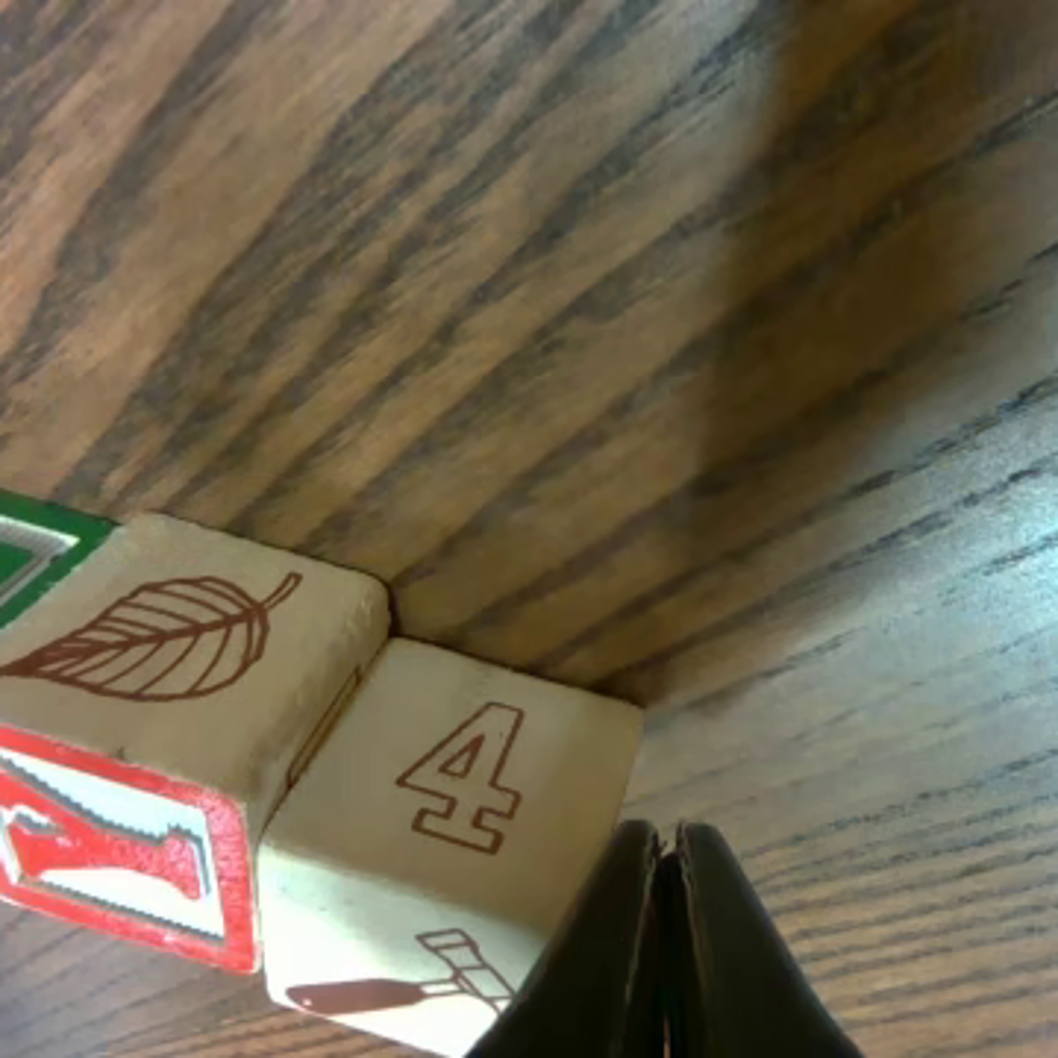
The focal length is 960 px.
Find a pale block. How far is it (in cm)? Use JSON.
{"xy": [130, 718], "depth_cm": 8.4}
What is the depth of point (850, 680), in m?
0.101
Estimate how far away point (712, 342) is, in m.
0.083
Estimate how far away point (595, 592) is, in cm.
10.1
